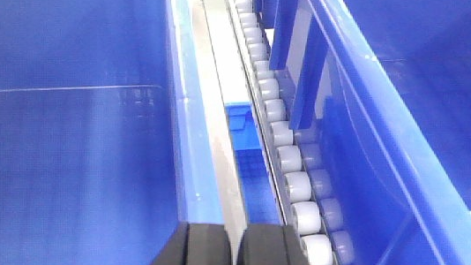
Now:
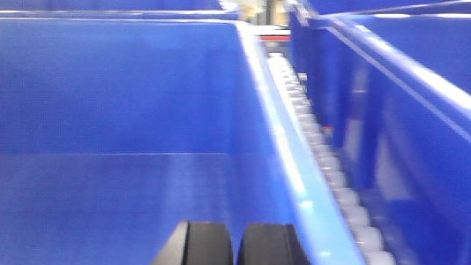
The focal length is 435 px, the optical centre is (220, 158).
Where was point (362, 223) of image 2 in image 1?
[293, 166]
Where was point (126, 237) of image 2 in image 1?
[49, 207]
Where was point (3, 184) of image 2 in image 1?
out of view
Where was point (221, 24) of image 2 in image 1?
out of view
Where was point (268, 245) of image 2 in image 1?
on the gripper
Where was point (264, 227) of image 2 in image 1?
on the gripper
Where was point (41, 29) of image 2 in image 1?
out of view
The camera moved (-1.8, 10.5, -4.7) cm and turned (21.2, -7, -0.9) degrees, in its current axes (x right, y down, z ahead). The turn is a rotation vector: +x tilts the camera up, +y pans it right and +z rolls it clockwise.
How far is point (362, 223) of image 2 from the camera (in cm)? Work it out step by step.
Match in image 1: (293, 166)
Lens distortion: small
Without the rotation = (293, 166) rotated by (-21.2, 7, 0.9) degrees = (357, 341)
Parallax in y = 341 - 223 = 118 px
Pixels from centre = 341 - 158 = 183 px
Depth = (focal length × move down - pixels from centre × move ahead) / parallax = (435 × 10.5 - 183 × (-4.7)) / 118 = (4567.5 - (-860.1)) / 118 = 5427.6 / 118 = 46.0 cm
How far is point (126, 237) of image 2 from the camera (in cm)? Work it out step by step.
Match in image 1: (49, 207)
Lens distortion: small
Without the rotation = (49, 207) rotated by (-21.2, 7, 0.9) degrees = (90, 377)
Parallax in y = 377 - 237 = 140 px
Pixels from centre = 377 - 158 = 219 px
Depth = (focal length × move down - pixels from centre × move ahead) / parallax = (435 × 10.5 - 219 × (-4.7)) / 140 = (4567.5 - (-1029.3)) / 140 = 5596.8 / 140 = 40.0 cm
